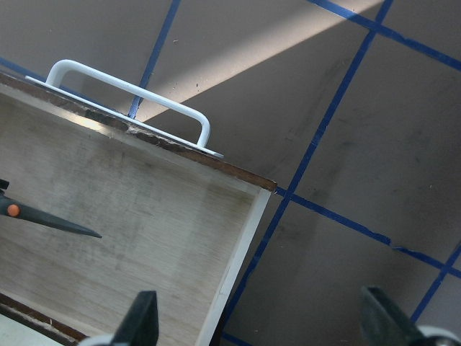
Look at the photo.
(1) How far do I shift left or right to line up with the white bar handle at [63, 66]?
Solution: 17.4 centimetres to the left
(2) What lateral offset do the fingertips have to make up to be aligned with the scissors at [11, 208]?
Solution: 22.5 centimetres to the left
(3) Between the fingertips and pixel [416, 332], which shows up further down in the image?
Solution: Pixel [416, 332]
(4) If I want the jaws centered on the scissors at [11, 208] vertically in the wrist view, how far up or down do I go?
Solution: 0.8 centimetres up
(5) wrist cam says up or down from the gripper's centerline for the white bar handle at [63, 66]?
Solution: Up
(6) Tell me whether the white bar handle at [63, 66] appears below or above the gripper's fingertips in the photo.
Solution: Above
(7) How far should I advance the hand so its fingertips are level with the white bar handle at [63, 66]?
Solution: Approx. 17.1 centimetres
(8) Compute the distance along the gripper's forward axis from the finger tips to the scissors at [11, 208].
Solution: Approx. 15.9 centimetres
